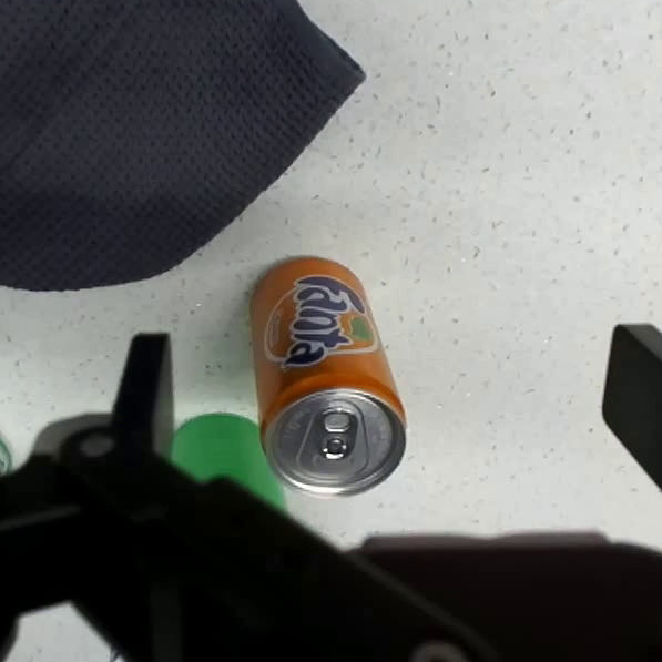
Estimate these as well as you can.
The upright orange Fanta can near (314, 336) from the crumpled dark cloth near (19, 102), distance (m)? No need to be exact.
0.14 meters

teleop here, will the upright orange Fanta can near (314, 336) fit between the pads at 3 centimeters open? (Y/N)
N

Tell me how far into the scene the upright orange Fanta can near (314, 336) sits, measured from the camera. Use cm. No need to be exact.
33 centimeters

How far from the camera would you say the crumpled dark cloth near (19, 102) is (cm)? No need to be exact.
30 centimeters

